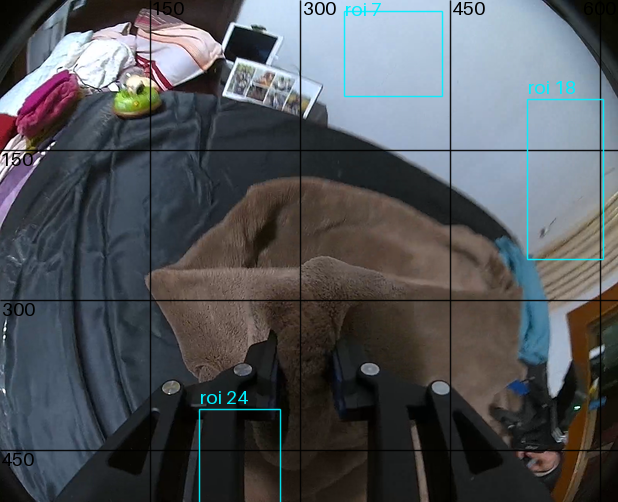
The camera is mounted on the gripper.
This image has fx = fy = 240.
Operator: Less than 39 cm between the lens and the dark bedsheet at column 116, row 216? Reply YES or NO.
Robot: YES
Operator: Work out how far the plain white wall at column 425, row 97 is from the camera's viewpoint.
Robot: It's about 64.4 cm away.
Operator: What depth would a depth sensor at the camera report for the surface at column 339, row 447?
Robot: Approximately 11.0 cm.
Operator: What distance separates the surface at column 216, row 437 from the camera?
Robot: Maybe 4.6 cm.
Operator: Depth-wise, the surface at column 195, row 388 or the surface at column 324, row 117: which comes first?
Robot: The surface at column 195, row 388 is closer to the camera.
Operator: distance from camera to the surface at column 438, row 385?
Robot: Approximately 6.2 cm.
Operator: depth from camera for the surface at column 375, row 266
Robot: I'd say 20.1 cm.
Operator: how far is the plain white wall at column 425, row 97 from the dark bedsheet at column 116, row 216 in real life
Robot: I get 97.7 cm.
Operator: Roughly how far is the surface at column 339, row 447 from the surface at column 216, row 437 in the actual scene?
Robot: Looks like 10.2 cm.
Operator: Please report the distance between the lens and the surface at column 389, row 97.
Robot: Approximately 69.7 cm.
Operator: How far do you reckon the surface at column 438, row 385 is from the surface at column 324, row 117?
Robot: It comes to 97.2 cm.
